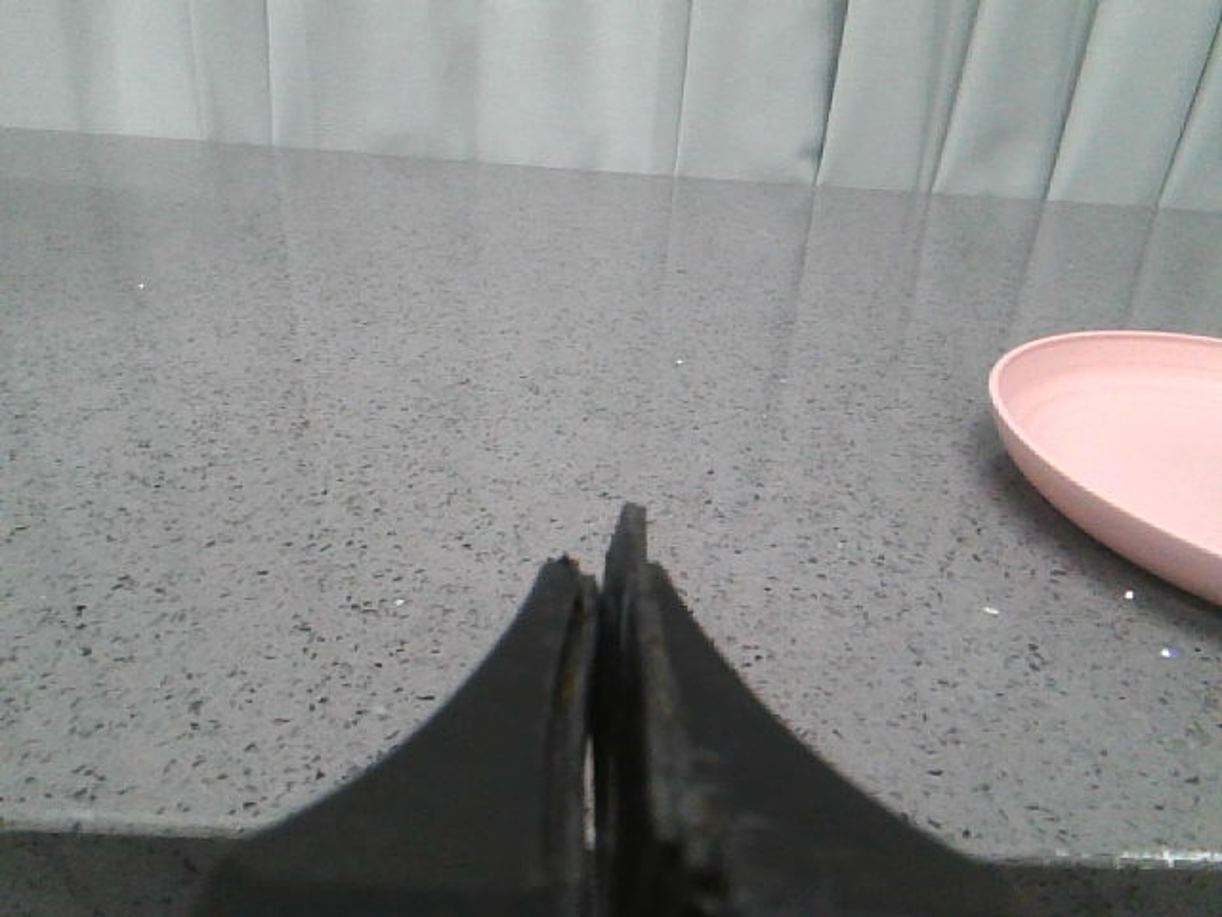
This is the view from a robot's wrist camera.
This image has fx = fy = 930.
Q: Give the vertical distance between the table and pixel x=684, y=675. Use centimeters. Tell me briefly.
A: Its height is 9.4 centimeters.
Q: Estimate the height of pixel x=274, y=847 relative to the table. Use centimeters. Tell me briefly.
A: Its height is 10.4 centimeters.
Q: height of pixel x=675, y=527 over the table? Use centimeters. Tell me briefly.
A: Its height is 0.0 centimeters.
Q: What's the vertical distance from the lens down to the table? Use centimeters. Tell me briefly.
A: It's 15.4 centimeters up.
